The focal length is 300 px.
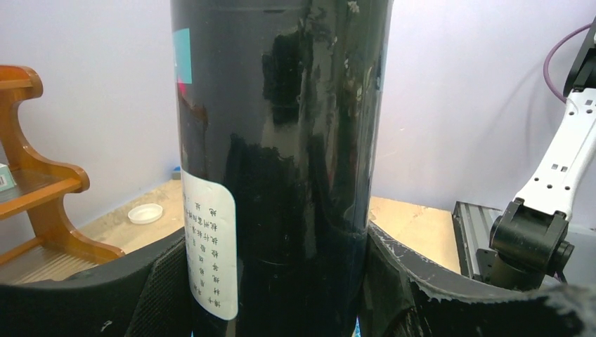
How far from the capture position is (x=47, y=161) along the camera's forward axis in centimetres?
44.5

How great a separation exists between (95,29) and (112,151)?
0.24 metres

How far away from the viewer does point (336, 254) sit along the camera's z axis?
0.285ft

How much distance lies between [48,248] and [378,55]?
647 mm

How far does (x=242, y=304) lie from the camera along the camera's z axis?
85 millimetres

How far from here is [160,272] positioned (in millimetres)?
91

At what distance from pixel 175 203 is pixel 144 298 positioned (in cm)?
65.8

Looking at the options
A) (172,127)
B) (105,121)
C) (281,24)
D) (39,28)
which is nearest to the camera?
(281,24)

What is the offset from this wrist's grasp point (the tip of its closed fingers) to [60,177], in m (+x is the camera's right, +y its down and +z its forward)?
(-0.347, -0.015, 0.289)

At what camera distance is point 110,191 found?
65.4cm

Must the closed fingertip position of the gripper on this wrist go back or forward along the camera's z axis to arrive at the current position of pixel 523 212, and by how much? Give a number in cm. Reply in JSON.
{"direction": "forward", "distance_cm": 26.4}

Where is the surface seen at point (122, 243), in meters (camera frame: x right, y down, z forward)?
(-0.328, 0.132, 0.547)

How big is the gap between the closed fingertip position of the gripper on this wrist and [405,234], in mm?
526

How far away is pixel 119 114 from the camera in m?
0.64

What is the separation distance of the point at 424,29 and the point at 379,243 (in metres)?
0.66

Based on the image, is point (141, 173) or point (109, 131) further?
point (141, 173)

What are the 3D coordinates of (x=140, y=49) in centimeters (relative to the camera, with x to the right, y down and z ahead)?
(-35.7, -26.8, 65.8)

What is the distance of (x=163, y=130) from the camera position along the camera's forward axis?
765mm

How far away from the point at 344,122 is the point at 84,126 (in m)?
0.66

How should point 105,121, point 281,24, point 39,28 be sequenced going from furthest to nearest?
point 105,121
point 39,28
point 281,24

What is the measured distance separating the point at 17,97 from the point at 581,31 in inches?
36.04

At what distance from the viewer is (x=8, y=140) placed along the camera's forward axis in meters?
0.44

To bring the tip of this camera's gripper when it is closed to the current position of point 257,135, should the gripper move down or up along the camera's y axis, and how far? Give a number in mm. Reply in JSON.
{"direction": "up", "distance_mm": 33}

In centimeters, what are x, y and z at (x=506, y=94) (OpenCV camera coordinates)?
(42.7, -16.1, 62.6)

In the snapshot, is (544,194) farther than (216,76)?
Yes

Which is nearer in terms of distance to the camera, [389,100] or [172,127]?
[389,100]

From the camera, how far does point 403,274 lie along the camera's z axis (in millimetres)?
87
